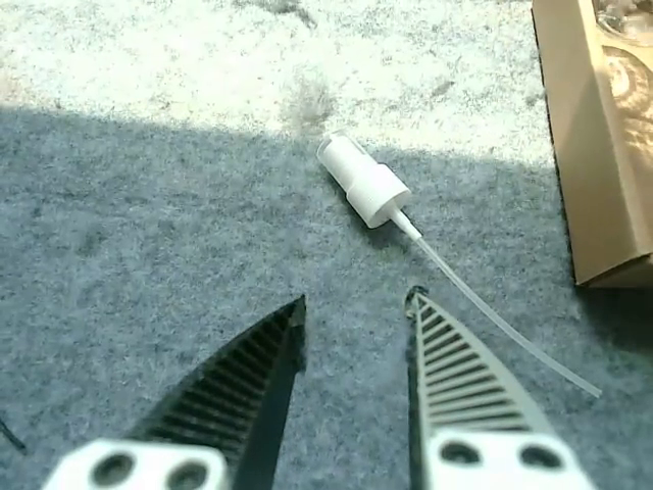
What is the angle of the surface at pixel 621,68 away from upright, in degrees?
87°
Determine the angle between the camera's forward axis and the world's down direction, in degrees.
19°
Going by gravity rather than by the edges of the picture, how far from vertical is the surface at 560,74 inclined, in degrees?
2°
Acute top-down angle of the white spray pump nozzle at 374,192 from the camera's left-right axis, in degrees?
54°
